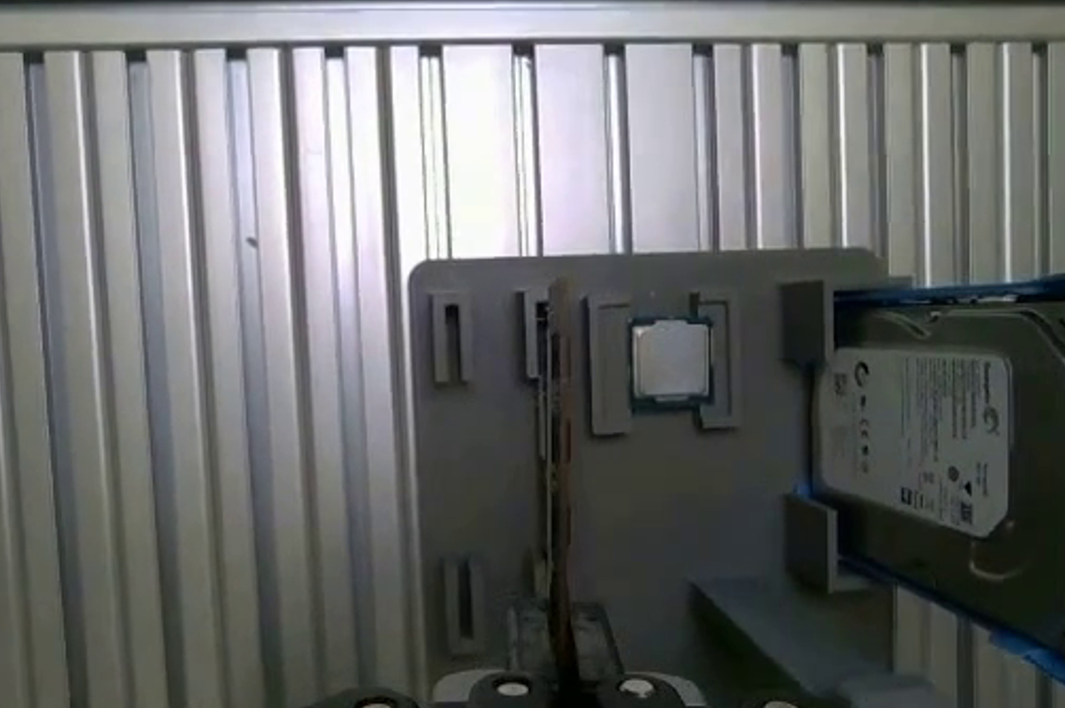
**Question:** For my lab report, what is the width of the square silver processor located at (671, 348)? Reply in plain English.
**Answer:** The square silver processor located at (671, 348): about 3.2 cm.

